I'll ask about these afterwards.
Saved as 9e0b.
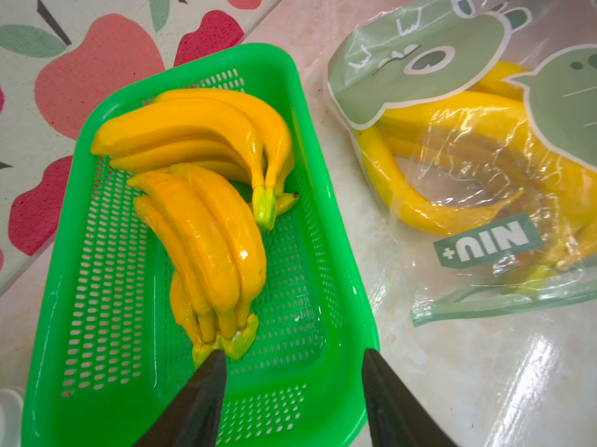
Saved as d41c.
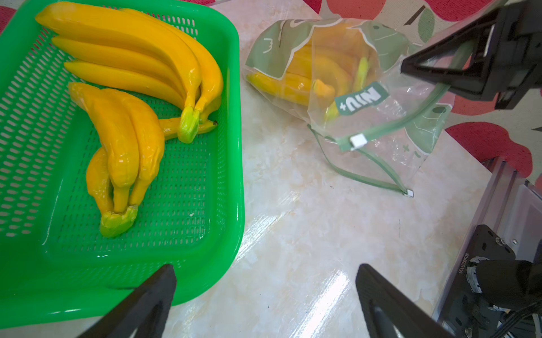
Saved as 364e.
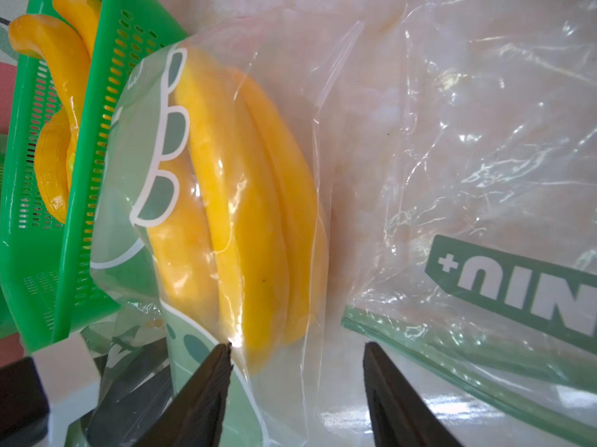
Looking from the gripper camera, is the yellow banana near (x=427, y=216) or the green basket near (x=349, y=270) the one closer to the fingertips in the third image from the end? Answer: The green basket.
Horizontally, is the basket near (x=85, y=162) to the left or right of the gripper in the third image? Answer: Left.
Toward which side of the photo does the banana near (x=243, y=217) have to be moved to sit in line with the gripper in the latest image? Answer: Right.
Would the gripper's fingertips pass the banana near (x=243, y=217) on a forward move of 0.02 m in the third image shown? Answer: No.
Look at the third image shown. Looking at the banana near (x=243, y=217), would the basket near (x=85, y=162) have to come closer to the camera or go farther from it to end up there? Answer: Closer.
